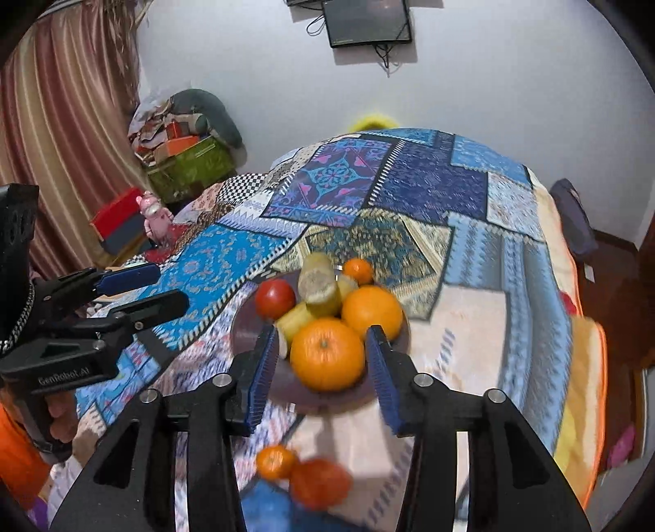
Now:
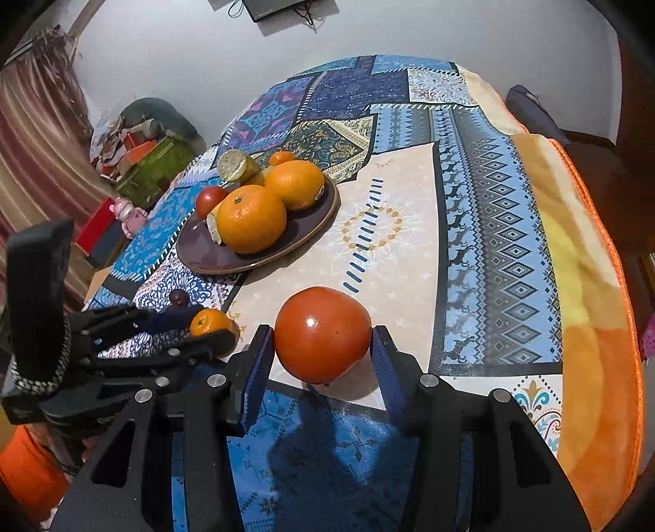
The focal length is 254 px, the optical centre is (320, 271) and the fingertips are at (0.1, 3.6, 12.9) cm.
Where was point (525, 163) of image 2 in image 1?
[573, 359]
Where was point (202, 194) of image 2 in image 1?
[265, 284]
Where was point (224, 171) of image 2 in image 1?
[306, 289]
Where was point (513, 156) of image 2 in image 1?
[568, 350]
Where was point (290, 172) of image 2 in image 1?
[372, 307]
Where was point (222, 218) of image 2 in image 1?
[300, 353]
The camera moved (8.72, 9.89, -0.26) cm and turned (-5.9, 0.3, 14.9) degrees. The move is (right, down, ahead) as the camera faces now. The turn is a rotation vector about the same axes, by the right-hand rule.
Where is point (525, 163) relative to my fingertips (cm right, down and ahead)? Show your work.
Same point in image 1: (573, 359)
Lens distortion: too large to triangulate
Depth by eye ≈ 15.2 cm
Right of the camera ≈ 18.1 cm
Down from the camera ≈ -9.5 cm
From the fingertips = (right, down, depth) - fingertips = (18.1, -9.5, 15.2) - (0.1, 3.6, 12.9) = (18.0, -13.1, 2.3) cm
Would closing now pinch that exact spot? no
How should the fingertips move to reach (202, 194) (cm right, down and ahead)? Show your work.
Same point in image 1: (265, 284)
Lens distortion: too large to triangulate
Depth by eye ≈ 27.6 cm
Right of the camera ≈ -14.4 cm
Down from the camera ≈ -9.4 cm
From the fingertips = (right, down, depth) - fingertips = (-14.4, -9.4, 27.6) - (0.1, 3.6, 12.9) = (-14.5, -13.0, 14.7) cm
Would closing now pinch that exact spot? no
